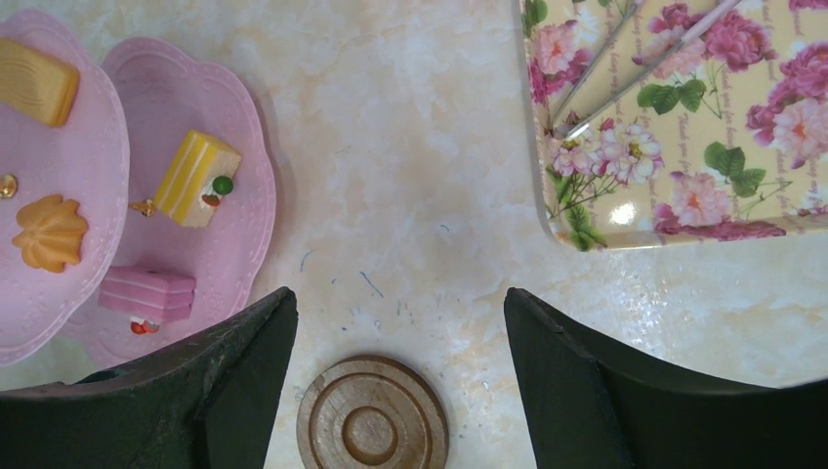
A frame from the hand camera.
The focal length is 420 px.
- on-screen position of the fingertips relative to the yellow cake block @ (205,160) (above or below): below
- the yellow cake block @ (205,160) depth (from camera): 30.0 centimetres
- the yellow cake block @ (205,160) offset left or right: left 14.5 centimetres
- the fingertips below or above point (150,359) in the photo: above
